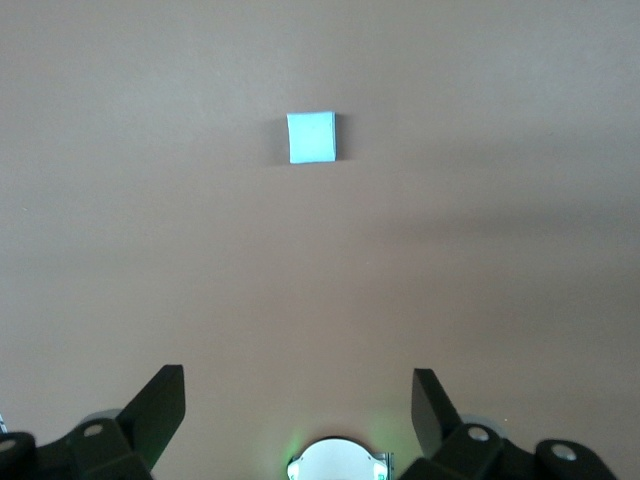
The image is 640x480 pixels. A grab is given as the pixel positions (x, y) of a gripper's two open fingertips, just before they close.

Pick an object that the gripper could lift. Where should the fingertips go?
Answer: [[285, 139], [341, 135]]

